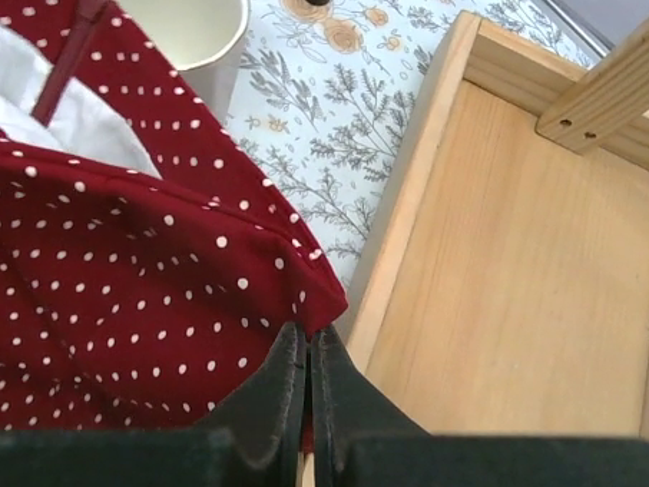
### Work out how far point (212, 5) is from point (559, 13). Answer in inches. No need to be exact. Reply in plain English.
Straight-line distance, point (212, 5) to point (559, 13): 15 inches.

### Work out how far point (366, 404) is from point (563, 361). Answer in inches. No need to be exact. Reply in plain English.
Straight-line distance, point (366, 404) to point (563, 361): 13 inches.

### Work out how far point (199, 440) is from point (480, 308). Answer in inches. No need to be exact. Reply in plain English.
Straight-line distance, point (199, 440) to point (480, 308): 14 inches.

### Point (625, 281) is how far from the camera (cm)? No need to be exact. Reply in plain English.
Point (625, 281) sits 42 centimeters from the camera.

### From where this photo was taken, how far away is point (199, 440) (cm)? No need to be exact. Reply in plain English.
Measured from the camera, point (199, 440) is 3 centimeters away.

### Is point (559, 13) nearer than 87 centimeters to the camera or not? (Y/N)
Y

